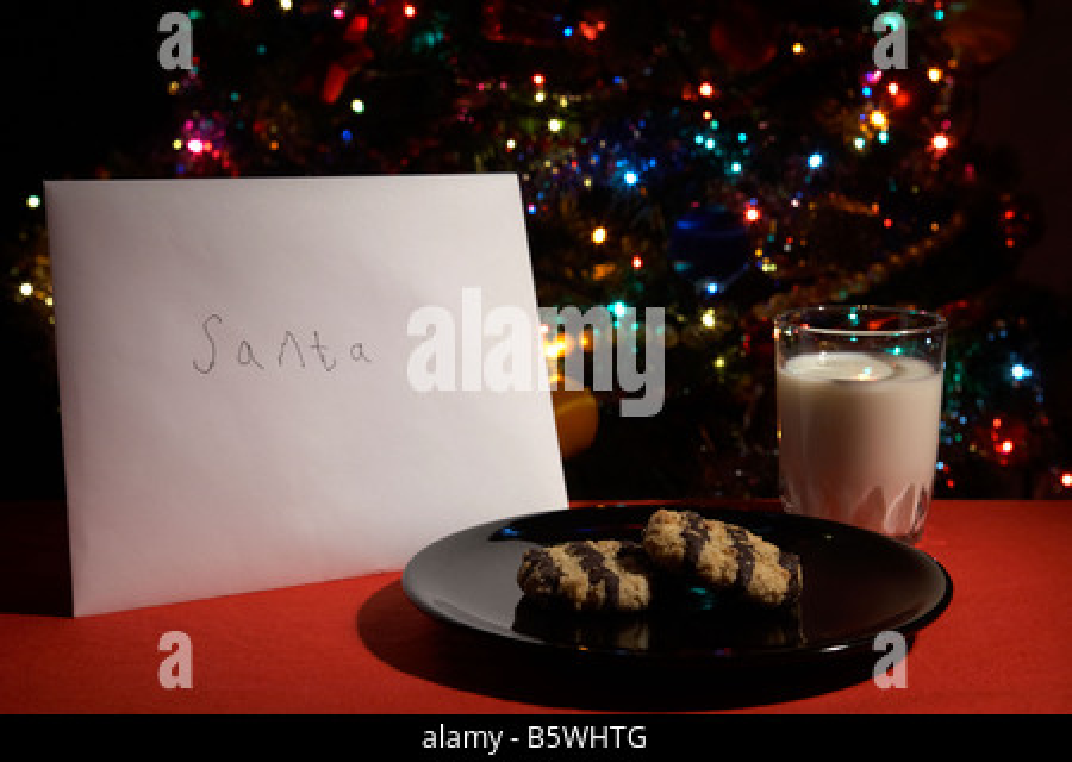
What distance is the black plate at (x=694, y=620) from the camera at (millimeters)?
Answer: 741 mm
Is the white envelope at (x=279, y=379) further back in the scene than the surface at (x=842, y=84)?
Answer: No
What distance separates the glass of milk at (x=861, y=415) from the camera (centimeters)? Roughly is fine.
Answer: 88 cm
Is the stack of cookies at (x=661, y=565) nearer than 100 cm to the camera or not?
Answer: Yes
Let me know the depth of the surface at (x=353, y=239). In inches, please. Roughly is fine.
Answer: 33 in
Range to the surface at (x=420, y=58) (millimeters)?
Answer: 1089 mm
